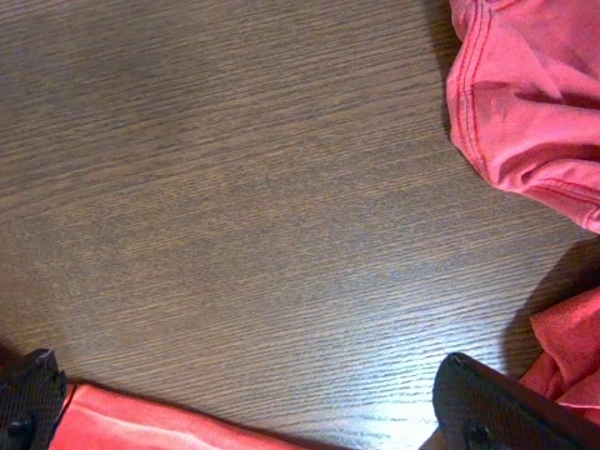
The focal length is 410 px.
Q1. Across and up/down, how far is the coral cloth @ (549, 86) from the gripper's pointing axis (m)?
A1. The gripper should go 0.145 metres right and 0.051 metres up.

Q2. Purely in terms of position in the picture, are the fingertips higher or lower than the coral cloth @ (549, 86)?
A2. The fingertips are lower in the picture.

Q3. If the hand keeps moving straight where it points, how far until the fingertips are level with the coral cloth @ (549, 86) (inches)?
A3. Around 5.2 inches to go.

